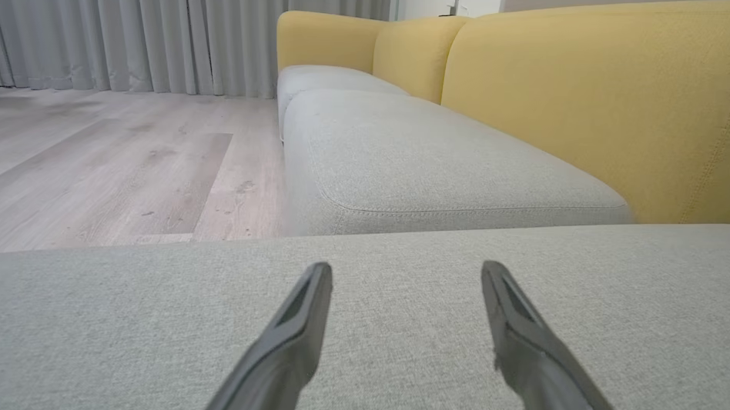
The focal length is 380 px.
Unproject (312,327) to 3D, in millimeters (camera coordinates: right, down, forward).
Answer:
(-12, 27, 81)

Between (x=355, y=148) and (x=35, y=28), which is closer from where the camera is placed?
(x=355, y=148)

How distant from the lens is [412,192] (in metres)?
0.524

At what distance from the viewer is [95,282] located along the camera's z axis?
25.2cm

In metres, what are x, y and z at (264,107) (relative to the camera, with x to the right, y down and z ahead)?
(-0.738, -0.719, 2.979)

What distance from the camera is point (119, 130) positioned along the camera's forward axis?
6.755 feet

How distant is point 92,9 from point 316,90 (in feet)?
8.340

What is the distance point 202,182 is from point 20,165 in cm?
69.8

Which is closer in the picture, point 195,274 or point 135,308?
point 135,308

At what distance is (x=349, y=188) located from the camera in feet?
1.752

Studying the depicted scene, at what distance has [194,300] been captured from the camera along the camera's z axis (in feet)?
0.759

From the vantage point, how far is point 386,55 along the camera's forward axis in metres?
2.259

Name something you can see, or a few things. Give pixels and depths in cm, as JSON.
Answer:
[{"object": "yellow backrest", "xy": [629, 107], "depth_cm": 67.2}]

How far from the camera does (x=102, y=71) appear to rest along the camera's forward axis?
3.068m

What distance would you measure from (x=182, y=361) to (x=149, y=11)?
11.502ft

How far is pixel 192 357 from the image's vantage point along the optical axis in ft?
0.604

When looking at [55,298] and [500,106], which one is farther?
[500,106]

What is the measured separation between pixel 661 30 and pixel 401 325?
2.526ft
